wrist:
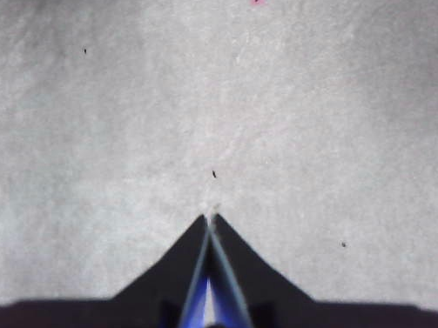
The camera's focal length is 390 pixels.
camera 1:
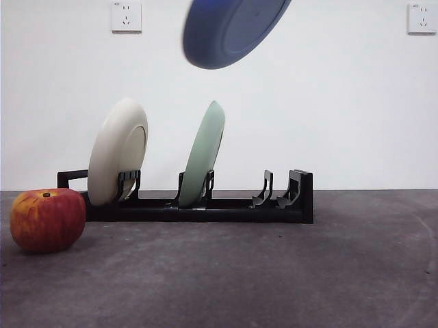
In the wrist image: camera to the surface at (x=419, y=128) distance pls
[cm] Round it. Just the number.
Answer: 25
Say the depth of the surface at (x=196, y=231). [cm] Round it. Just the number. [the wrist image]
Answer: 11
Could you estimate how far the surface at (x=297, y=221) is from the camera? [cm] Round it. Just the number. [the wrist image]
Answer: 27
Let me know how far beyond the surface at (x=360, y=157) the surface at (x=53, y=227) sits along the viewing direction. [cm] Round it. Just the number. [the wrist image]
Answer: 10
